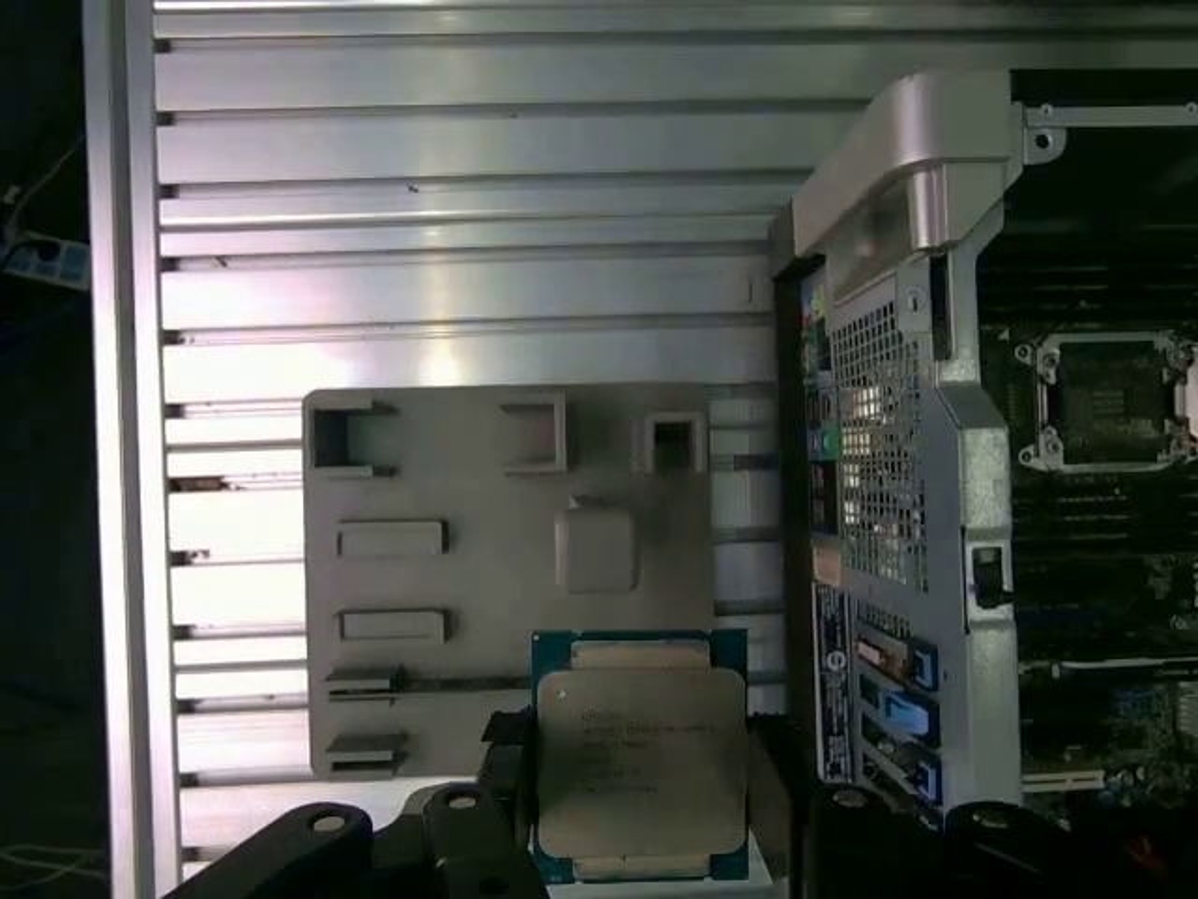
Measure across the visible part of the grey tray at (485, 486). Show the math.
Physical span: about 21.8 cm
Edges: (306, 585), (714, 573)
Span in the image = sqrt((714 - 306)^2 + (585 - 573)^2) = 408 px
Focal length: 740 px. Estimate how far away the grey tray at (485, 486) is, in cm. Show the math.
Distance = focal length * physical span / span in the image = 740 * 21.8 / 408 = 39.5 cm
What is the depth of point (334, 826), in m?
0.099
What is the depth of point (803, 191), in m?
0.336
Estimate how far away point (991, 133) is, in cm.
24.3
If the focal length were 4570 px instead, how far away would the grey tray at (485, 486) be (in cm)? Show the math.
Distance = focal length * physical span / span in the image = 4570 * 21.8 / 408 = 244.2 cm
